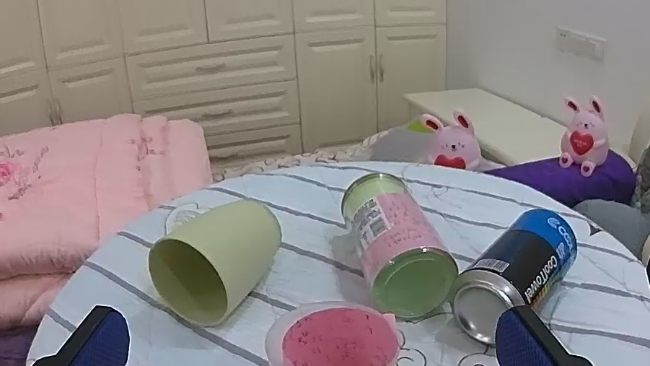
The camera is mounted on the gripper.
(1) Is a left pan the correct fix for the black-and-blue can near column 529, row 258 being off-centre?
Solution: no
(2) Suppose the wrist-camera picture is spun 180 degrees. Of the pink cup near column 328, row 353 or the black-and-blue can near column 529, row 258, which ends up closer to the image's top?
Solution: the pink cup
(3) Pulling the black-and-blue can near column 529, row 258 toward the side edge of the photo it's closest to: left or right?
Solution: right
